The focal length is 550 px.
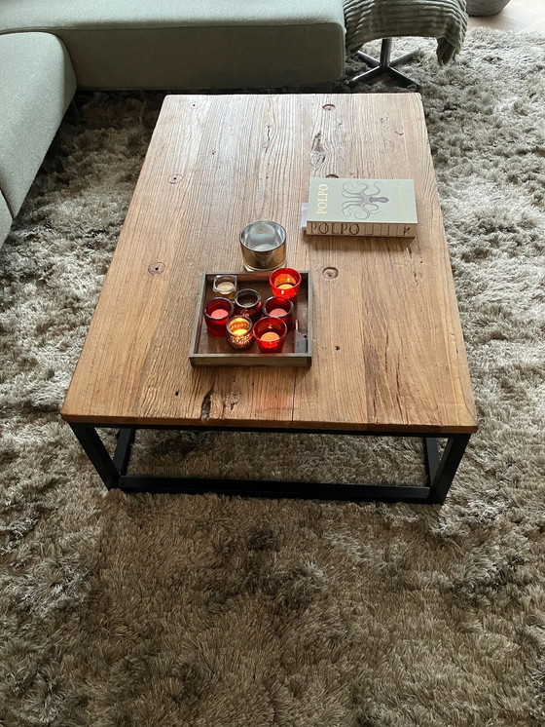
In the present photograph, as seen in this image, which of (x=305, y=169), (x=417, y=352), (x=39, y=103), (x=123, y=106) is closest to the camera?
(x=417, y=352)

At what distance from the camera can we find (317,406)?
0.98 m

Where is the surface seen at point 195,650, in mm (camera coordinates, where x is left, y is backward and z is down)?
(152, -1090, 564)

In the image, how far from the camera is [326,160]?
1.43 m

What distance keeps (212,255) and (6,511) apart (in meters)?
0.77

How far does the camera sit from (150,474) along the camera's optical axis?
1.35 meters

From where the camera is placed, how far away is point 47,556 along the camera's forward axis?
1223 millimetres

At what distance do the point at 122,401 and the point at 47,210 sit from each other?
4.15 ft

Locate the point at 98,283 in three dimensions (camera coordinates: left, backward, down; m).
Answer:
(0.55, -1.75, -0.25)

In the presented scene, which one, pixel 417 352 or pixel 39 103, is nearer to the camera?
pixel 417 352

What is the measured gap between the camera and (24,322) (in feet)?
5.44

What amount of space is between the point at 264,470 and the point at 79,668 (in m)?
0.55

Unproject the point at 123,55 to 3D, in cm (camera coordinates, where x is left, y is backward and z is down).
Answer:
(58, -214, -119)

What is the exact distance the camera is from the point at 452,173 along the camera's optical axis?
2.02 metres

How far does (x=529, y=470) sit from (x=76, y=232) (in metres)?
1.58

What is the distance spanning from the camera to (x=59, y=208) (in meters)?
1.98

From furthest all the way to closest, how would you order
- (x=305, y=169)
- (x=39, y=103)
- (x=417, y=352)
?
(x=39, y=103) → (x=305, y=169) → (x=417, y=352)

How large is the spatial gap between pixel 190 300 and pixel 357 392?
40 centimetres

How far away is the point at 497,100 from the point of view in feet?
7.52

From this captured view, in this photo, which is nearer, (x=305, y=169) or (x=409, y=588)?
(x=409, y=588)

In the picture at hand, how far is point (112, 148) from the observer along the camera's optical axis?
220 cm

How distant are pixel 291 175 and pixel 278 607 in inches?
39.5

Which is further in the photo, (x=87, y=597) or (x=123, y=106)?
(x=123, y=106)
